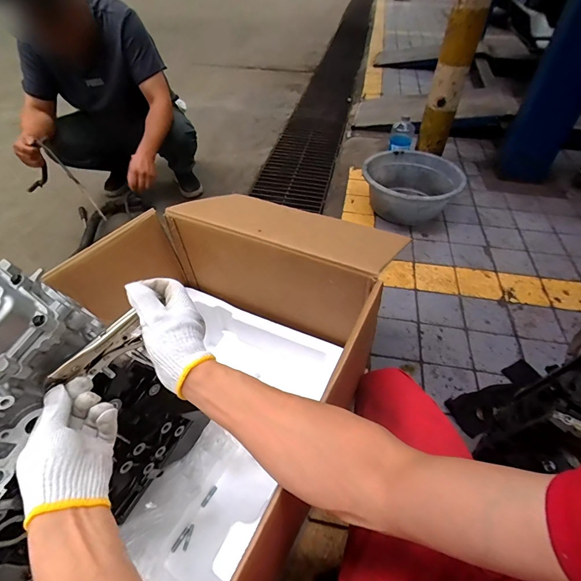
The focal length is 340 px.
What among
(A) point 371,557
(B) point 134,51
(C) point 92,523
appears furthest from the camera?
(B) point 134,51

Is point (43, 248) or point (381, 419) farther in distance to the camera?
point (43, 248)

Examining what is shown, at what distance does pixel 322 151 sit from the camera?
220.5cm

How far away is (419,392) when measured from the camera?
2.148 feet

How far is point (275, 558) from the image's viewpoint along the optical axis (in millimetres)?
412

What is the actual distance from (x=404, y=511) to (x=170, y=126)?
4.959 ft

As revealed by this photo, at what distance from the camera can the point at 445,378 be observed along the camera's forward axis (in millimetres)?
986

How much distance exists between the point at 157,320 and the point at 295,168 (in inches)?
70.12

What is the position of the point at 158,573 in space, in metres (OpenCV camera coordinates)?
(-0.248, 0.533, 0.638)

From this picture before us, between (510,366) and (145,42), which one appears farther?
(145,42)

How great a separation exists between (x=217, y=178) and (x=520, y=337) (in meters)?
1.54

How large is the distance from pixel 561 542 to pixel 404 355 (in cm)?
85.2

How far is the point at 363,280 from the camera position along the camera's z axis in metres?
0.65

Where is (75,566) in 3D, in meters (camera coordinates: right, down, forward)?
(-0.188, 0.241, 0.297)

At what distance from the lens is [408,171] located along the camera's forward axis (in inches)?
65.70

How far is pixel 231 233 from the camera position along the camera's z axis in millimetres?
766

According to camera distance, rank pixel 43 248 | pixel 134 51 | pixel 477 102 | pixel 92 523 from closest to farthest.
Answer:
pixel 92 523 → pixel 134 51 → pixel 43 248 → pixel 477 102

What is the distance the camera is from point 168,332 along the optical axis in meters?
0.40

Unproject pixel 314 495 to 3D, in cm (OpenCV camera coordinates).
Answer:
(2.5, 21.0, 34.7)

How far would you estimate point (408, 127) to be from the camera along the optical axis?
5.742ft

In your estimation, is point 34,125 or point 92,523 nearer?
point 92,523

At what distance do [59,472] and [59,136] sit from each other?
5.204 feet

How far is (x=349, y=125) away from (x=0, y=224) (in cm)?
202.0
